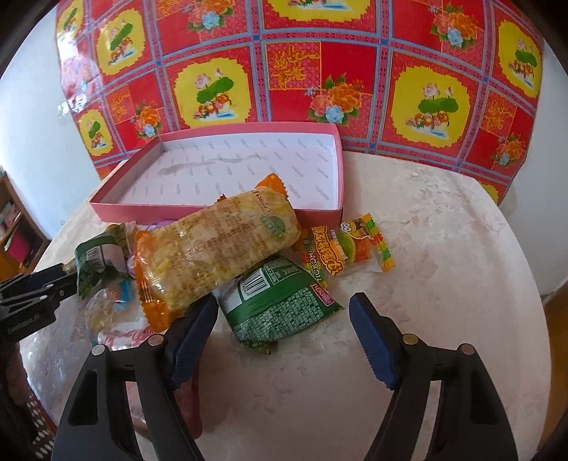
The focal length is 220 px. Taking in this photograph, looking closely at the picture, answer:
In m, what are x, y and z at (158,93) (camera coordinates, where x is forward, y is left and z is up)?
(0.232, 0.188, 0.216)

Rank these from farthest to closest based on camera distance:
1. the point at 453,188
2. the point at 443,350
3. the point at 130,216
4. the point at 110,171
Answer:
1. the point at 110,171
2. the point at 453,188
3. the point at 130,216
4. the point at 443,350

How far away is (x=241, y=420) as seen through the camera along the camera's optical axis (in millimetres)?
85

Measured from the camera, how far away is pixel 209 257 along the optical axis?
0.10 m

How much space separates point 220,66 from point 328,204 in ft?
0.74

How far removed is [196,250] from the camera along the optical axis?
0.10m

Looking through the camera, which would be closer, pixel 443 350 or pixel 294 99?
pixel 443 350

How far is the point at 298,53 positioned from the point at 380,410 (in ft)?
1.08

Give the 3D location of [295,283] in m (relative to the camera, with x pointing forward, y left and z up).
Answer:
(0.112, -0.006, -0.024)

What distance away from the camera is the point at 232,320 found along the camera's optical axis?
108 millimetres

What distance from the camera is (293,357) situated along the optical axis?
0.11 m

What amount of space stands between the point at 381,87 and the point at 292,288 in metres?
0.25

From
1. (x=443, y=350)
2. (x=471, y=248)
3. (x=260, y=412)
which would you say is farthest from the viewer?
(x=471, y=248)

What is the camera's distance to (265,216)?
0.390 feet

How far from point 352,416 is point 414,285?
0.10 meters

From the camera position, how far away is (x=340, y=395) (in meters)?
0.09

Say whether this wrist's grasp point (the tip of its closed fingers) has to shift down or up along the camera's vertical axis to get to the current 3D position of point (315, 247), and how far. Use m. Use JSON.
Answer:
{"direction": "up", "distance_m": 0.030}

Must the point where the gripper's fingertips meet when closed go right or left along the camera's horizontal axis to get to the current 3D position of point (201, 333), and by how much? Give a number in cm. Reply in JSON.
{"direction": "left", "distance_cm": 3.8}

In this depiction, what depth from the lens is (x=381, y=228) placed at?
17.4cm

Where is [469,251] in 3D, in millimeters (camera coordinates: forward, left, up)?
(145, -168, -13)

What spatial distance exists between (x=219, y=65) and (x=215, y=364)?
312 mm

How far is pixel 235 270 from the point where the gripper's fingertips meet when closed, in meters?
0.04

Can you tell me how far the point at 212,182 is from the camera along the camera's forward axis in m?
0.23

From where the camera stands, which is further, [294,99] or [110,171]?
[110,171]

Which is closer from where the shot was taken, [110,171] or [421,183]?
[421,183]

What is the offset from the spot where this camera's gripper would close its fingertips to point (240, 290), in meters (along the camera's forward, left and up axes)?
(-0.018, 0.024, 0.008)

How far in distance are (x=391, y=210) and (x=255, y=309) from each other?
0.15 meters
